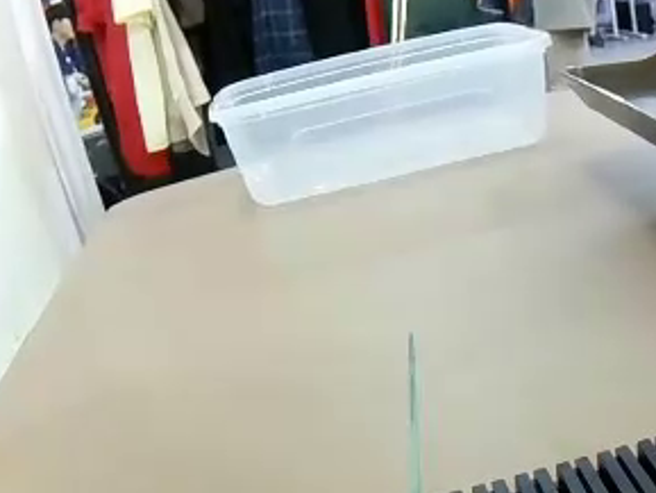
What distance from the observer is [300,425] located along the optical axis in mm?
385

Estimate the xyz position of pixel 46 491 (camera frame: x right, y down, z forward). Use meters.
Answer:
(-0.144, 0.119, 0.383)

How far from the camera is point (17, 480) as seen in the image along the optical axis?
0.401 metres

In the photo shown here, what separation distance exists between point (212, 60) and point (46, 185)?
0.511 metres

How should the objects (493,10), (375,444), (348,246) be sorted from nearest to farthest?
(375,444) < (348,246) < (493,10)

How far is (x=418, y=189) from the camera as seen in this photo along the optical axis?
719mm

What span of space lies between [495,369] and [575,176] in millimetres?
312

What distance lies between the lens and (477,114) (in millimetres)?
744

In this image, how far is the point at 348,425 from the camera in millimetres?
374

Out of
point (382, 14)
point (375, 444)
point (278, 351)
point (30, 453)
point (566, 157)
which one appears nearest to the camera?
point (375, 444)

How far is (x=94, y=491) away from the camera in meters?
0.372

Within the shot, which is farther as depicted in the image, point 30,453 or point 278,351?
point 278,351

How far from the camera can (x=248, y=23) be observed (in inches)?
75.95

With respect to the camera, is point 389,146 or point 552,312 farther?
point 389,146

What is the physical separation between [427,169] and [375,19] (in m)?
1.170

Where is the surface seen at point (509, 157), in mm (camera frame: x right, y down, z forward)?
(167, -84, 748)

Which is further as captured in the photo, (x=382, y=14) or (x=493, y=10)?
(x=493, y=10)

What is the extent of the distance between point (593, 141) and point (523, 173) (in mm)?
102

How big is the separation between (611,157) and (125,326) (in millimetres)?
428

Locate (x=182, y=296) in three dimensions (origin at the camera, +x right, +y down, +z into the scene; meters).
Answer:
(-0.109, 0.036, 0.605)

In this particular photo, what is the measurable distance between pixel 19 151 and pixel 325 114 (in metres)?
1.360

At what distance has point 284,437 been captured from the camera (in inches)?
14.93

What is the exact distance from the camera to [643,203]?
566mm
